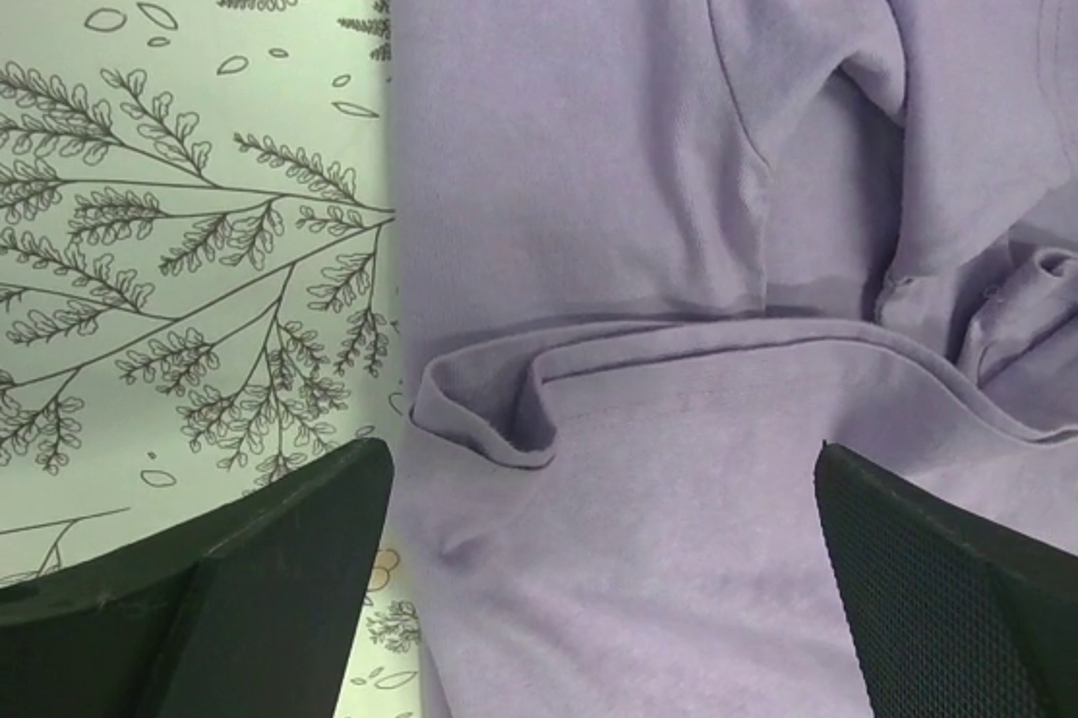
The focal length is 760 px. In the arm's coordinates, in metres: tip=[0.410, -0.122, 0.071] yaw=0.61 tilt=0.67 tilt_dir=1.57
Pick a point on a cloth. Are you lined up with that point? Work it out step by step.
Cloth: at (639, 188)
Where the gripper would land, going straight down: (543, 405)
Offset right in the image ~ 0.033 m
Offset up in the image ~ 0.047 m
Image right, in the arm's axes = (cos(yaw), sin(yaw)) = (cos(0.61), sin(0.61)) = (0.820, 0.573)
Image up, in the arm's axes = (-sin(yaw), cos(yaw)) = (-0.573, 0.820)
Move = offset right * image right + offset up * image up = 0.033 * (0.820, 0.573) + 0.047 * (-0.573, 0.820) = (0.000, 0.057) m
Target = tip + move = (0.410, -0.122) + (0.000, 0.057) = (0.410, -0.065) m
Length of the move = sqrt(0.000**2 + 0.057**2) = 0.057 m
Lined up (within 0.02 m)? 0.057 >= 0.02, so no
